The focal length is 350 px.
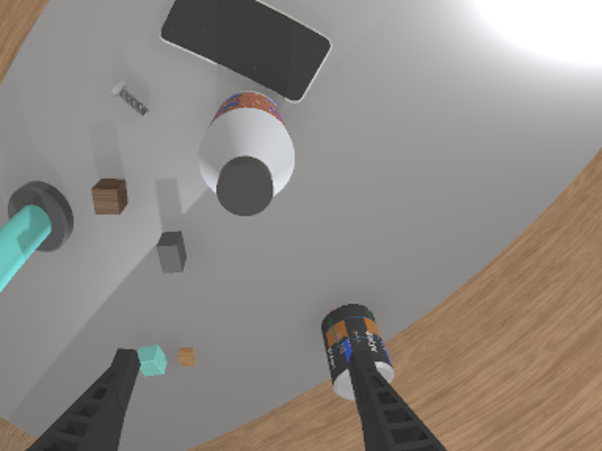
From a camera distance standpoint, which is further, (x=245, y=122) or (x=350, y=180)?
(x=350, y=180)

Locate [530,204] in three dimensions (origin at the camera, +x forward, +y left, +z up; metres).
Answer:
(0.425, -0.325, 0.029)

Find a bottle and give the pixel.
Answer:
[246,140]

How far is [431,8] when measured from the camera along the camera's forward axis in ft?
0.974

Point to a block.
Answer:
[171,252]

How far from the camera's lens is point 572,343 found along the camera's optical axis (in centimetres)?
40.3

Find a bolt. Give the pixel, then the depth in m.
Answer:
(129, 97), 0.294 m

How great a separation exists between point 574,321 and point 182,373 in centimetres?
62.3

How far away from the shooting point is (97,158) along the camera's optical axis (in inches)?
12.87

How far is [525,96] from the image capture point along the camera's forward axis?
1.153 ft

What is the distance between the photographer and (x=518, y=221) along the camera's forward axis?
0.436m

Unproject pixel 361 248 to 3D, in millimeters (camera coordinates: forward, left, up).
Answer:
(421, -73, -27)

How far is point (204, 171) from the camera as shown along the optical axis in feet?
0.717

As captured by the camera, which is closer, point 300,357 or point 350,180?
point 350,180

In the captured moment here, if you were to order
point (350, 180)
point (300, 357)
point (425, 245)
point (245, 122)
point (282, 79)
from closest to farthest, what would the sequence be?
point (245, 122) < point (282, 79) < point (350, 180) < point (425, 245) < point (300, 357)

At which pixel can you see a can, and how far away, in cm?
(351, 335), 40.6 cm

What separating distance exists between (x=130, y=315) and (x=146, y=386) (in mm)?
169

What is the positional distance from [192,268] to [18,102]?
287 millimetres

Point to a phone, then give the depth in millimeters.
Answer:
(245, 36), 286 millimeters

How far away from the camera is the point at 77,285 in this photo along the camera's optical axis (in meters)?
0.400

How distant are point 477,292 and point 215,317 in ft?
1.553

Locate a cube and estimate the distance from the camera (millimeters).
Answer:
(187, 356), 457 millimeters

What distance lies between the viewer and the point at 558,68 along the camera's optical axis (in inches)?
13.26
